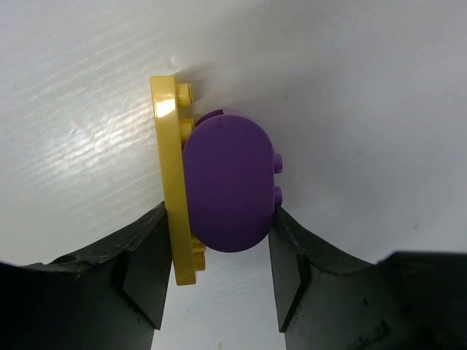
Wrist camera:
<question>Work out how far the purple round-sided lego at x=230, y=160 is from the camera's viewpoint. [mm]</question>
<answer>119</answer>
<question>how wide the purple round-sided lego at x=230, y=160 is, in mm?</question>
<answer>37</answer>
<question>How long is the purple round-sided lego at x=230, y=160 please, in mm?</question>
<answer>61</answer>
